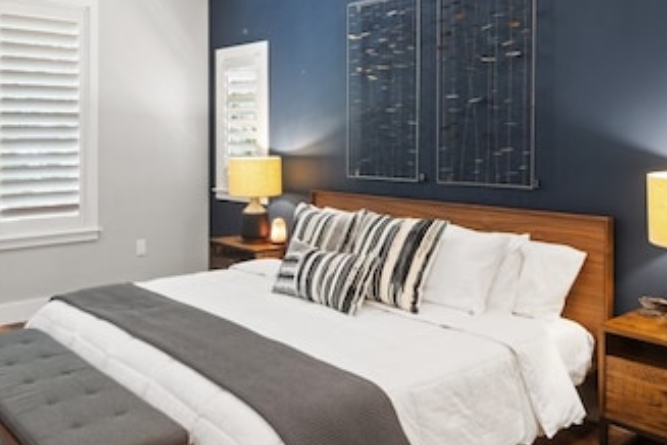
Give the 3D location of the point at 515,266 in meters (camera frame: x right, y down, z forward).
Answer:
(0.87, 0.21, 3.51)

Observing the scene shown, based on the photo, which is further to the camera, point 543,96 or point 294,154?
point 294,154

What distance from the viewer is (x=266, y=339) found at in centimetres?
284

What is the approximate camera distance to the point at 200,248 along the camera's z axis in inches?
241

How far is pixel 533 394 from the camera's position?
2.93 m

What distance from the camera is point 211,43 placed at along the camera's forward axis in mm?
5938

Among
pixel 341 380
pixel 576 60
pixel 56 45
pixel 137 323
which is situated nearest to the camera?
pixel 341 380

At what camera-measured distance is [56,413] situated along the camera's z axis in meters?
2.27

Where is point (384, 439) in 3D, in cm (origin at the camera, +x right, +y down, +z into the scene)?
(15, 70, 229)

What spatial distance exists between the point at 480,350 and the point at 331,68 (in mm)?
2648

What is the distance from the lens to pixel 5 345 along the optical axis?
2.91 meters

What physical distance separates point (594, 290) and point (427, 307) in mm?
787

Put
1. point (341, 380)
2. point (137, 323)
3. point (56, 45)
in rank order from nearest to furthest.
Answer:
point (341, 380) → point (137, 323) → point (56, 45)

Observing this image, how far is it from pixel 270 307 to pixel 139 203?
8.72 ft

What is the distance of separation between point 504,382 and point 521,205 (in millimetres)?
1331

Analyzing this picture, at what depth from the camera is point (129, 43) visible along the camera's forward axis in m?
5.44

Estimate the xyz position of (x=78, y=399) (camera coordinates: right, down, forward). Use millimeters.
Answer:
(-917, 634, 2396)

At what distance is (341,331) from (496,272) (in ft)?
3.05

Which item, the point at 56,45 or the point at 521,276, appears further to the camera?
the point at 56,45

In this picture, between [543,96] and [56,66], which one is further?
[56,66]

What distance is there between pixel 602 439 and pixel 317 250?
1.58 m

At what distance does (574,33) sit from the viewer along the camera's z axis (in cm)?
360

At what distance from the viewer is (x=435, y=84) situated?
421 centimetres
